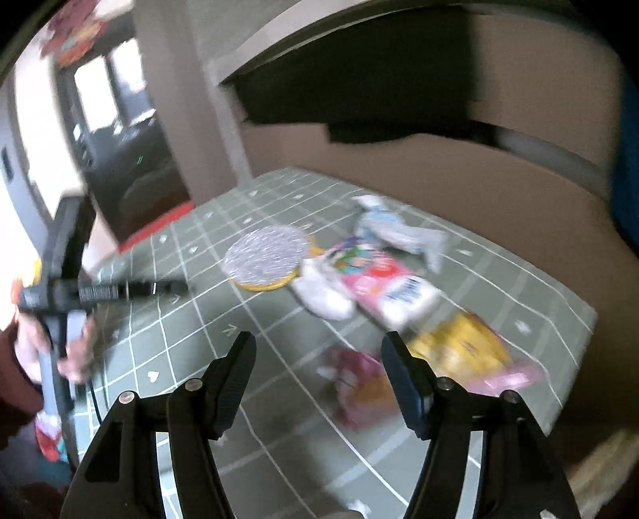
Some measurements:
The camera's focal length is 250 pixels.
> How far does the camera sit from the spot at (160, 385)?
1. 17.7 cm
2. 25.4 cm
1. 17.7 cm
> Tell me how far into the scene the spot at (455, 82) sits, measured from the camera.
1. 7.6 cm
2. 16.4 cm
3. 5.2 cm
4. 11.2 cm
2. 16.4 cm
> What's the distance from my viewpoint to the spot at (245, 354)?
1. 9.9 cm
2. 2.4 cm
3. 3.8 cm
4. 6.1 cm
1. 9.9 cm
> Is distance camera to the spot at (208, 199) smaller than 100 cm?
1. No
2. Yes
2. Yes
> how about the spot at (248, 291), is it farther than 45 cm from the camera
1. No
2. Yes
1. No
